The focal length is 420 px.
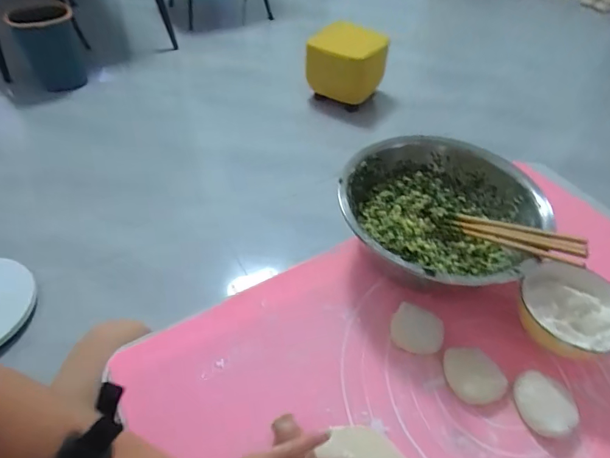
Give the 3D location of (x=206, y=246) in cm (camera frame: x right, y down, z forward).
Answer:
(-31.3, 5.5, 132.5)

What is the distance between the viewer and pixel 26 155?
1697 millimetres

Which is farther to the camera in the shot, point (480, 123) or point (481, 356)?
point (480, 123)

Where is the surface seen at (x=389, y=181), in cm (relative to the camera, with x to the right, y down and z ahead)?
(12.7, -7.1, 62.9)

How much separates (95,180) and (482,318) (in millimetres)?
1552

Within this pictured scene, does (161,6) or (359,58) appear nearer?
(359,58)

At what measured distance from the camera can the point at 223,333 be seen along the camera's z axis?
0.498 meters

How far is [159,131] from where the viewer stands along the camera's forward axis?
5.070ft

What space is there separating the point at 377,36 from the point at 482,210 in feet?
3.249

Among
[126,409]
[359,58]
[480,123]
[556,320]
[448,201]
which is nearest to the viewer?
[126,409]

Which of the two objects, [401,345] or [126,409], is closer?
[126,409]

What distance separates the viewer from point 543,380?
44.6 centimetres

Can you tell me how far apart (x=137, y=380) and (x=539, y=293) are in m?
0.455

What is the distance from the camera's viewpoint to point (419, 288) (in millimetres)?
539

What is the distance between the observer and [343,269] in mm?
552

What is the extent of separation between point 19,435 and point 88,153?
1487mm

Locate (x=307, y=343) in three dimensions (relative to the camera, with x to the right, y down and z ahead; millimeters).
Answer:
(3, 134, 489)

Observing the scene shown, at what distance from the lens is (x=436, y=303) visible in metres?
0.532

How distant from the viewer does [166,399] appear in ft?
1.419

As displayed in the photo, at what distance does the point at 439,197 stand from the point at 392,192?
7.2cm

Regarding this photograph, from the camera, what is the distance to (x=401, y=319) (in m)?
0.506

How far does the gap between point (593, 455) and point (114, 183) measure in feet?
5.294

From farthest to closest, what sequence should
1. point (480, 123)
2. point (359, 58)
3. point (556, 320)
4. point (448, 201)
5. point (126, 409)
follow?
point (480, 123), point (359, 58), point (448, 201), point (556, 320), point (126, 409)
